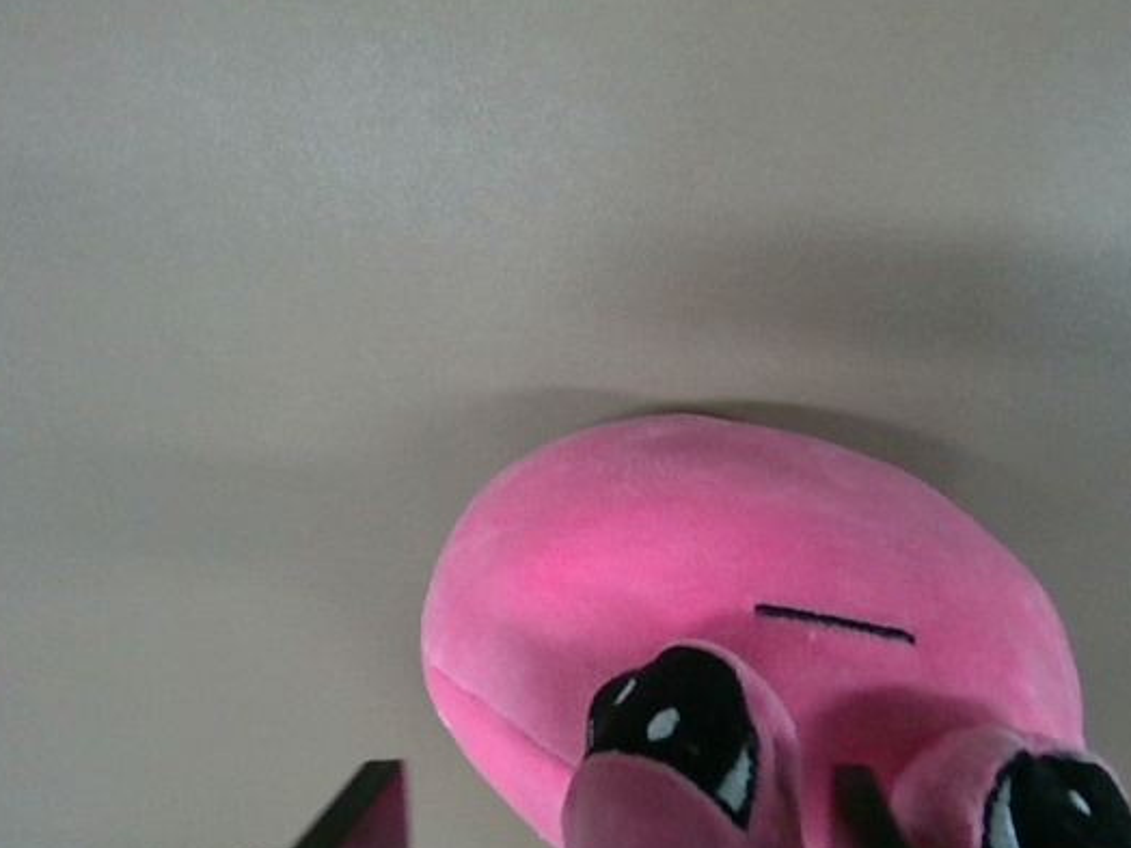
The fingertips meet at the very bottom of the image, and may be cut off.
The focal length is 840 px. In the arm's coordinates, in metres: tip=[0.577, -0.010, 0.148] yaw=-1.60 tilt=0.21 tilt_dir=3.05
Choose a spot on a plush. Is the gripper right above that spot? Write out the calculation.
Plush: pixel (689, 613)
Where the gripper would land: (645, 560)
Offset right in the image: about 0.015 m
Offset up in the image: about 0.037 m, after correcting for the viewing angle (in raw pixels, the point is below the landing spot)
Image right, in the arm's axes = (cos(yaw), sin(yaw)) = (cos(-1.60), sin(-1.60)) = (-0.029, -1.000)
Image up, in the arm's axes = (-sin(yaw), cos(yaw)) = (1.000, -0.029)
Move = offset right * image right + offset up * image up = 0.015 * (-0.029, -1.000) + 0.037 * (1.000, -0.029) = (0.037, -0.016) m
Target = tip + move = (0.577, -0.010) + (0.037, -0.016) = (0.614, -0.026) m
Distance to move = sqrt(0.037^2 + (-0.016)^2) = 0.040 m
Lined up (within 0.02 m)? 0.040 >= 0.02, so no
